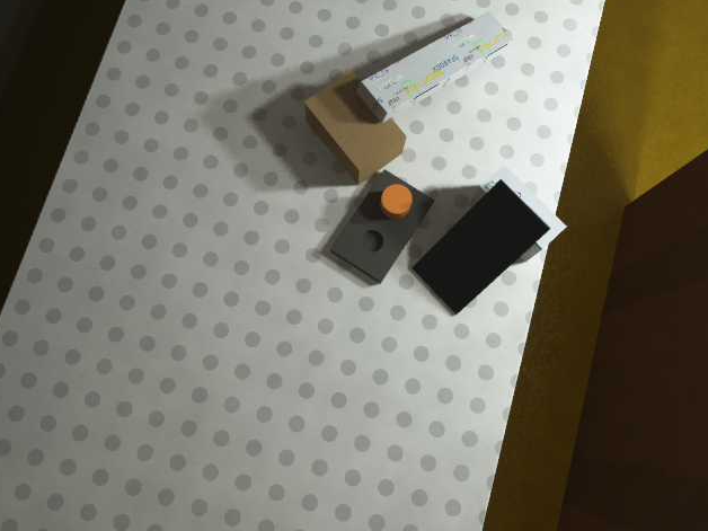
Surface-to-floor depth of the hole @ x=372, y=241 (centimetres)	0.6
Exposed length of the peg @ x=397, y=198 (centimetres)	2.0
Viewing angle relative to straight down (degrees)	12
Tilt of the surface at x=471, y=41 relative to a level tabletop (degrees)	16
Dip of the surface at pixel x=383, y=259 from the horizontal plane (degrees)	0
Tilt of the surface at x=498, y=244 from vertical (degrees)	56
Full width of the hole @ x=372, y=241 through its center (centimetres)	2.4
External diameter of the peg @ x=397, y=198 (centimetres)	3.2
